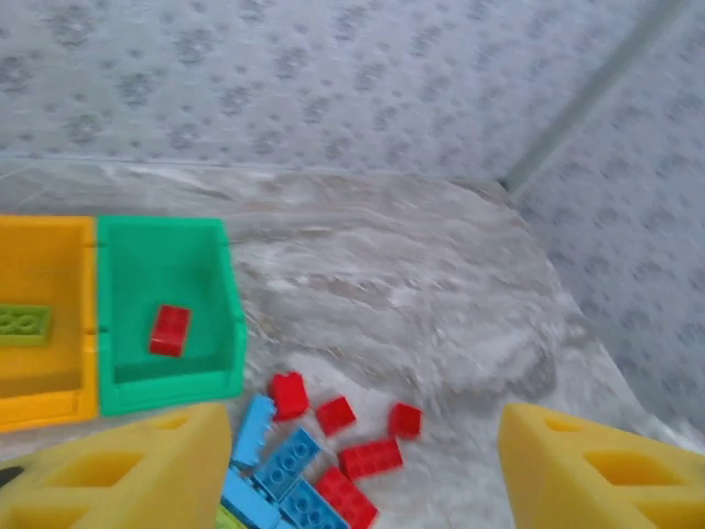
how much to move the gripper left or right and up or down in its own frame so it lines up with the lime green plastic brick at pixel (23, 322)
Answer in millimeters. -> Go 308 mm left and 143 mm down.
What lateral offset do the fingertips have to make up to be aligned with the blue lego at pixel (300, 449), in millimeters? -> About 60 mm left, I think.
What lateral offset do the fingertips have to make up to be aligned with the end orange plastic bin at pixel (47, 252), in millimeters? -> About 307 mm left, I think.
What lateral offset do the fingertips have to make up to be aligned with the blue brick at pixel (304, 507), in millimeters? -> About 52 mm left, I think.
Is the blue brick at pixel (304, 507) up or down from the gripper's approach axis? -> It's down in the gripper's frame.
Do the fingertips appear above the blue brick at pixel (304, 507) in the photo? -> Yes.
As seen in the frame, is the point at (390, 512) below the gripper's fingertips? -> Yes.
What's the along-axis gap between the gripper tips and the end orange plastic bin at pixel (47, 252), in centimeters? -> Something like 30.9 cm.
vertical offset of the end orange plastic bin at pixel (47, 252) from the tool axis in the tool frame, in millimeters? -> Go 97 mm down.
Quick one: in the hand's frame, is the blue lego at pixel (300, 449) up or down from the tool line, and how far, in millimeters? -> You'd move 271 mm down.
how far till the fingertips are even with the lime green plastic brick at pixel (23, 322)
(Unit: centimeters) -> 25.6 cm or so.
